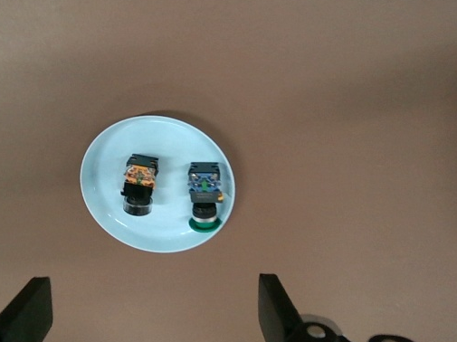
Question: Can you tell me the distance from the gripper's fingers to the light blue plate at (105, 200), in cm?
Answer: It measures 29.0cm.

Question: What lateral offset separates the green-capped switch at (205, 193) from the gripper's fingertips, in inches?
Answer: About 1.6in to the right, I think.

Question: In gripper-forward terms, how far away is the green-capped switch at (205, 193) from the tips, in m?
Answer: Around 0.228m forward.

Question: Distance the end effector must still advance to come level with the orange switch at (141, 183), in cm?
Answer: Roughly 23.2cm.

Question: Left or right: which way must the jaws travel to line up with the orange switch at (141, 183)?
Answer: Left, I think.

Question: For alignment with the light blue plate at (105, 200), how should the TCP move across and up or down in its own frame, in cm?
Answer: Go 8.3cm to the left and 2.6cm down.

